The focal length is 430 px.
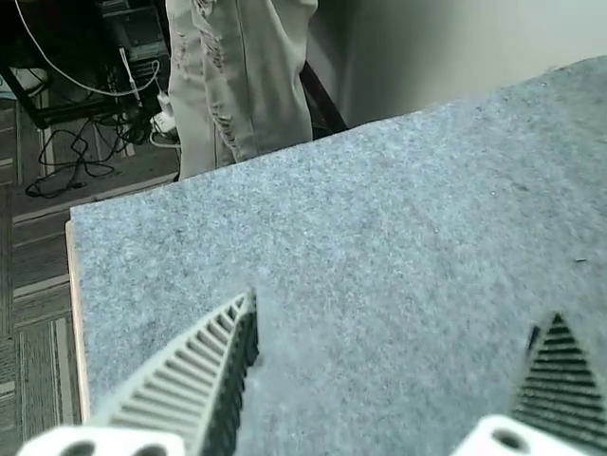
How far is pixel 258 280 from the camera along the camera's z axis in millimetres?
324

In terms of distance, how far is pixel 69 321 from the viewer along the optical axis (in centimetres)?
124.5

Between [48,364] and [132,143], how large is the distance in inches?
30.59

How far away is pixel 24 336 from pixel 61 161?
61.8 cm

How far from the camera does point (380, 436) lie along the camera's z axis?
11.00 inches

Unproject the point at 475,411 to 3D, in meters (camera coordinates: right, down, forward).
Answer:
(0.118, 0.123, 0.284)

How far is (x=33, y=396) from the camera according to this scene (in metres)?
1.178

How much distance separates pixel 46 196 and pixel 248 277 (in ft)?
4.583

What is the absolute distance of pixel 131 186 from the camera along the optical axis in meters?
1.508

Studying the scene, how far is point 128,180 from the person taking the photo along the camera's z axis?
151.5 centimetres

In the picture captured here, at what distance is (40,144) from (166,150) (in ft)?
1.411

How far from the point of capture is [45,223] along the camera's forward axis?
4.603ft

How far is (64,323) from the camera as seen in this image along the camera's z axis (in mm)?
1243

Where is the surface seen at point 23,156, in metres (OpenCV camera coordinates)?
(-0.944, -0.237, 1.507)

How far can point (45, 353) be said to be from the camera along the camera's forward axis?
121.6 centimetres

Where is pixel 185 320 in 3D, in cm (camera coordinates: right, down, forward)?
(-7.9, 6.9, 31.2)

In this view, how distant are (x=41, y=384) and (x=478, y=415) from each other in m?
1.259
